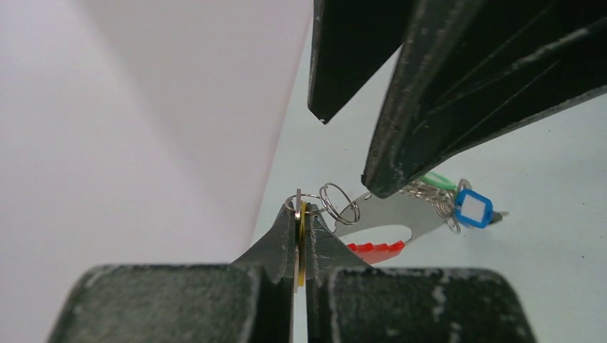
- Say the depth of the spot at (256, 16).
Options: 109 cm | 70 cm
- 70 cm
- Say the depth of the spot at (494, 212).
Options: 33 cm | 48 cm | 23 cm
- 33 cm
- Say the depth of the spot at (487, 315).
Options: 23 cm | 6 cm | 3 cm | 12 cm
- 3 cm
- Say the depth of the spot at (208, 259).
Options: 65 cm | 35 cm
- 65 cm
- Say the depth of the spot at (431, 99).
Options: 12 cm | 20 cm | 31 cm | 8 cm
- 8 cm
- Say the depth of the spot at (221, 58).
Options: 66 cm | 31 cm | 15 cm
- 66 cm
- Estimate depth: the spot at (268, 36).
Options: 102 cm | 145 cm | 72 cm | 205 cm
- 72 cm
